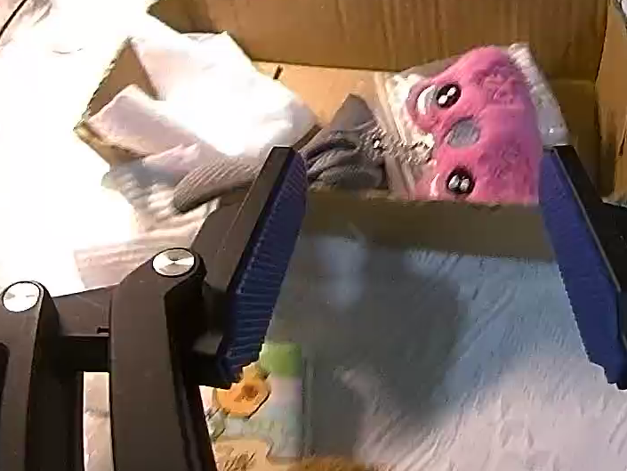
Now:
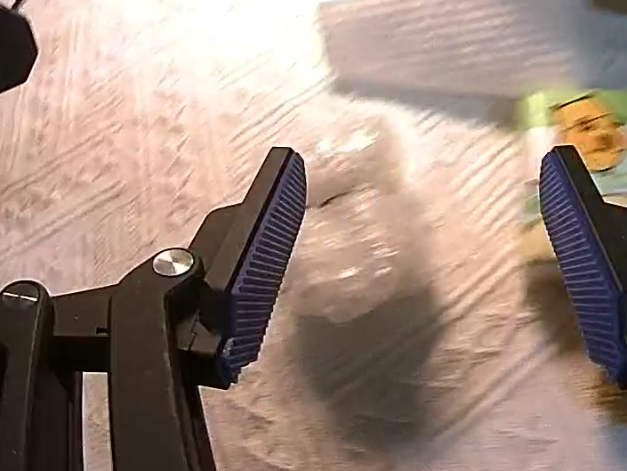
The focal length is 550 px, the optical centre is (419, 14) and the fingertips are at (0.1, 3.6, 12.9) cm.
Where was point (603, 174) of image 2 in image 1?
[243, 419]
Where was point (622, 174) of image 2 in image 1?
[257, 420]
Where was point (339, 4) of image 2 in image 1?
[83, 252]
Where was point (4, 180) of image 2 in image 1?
out of view
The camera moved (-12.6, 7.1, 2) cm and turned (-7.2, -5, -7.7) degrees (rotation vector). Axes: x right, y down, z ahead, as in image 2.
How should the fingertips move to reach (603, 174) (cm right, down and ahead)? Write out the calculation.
In image 1: (243, 419)
Lens distortion: too large to triangulate
Depth by eye: about 15.9 cm
Right of the camera: about 5.7 cm
Down from the camera: about 5.0 cm
Offset = (right, down, depth) - fingertips = (5.7, 5.0, 15.9) - (0.1, 3.6, 12.9) = (5.6, 1.4, 3.0) cm
Between the fingers? no
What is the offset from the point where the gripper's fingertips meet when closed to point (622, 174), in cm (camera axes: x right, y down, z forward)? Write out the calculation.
In image 1: (257, 420)
Lens distortion: too large to triangulate
Depth by eye: about 15.8 cm
Right of the camera: about 6.4 cm
Down from the camera: about 5.0 cm
Offset = (right, down, depth) - fingertips = (6.4, 5.0, 15.8) - (0.1, 3.6, 12.9) = (6.3, 1.4, 2.9) cm
Between the fingers? no
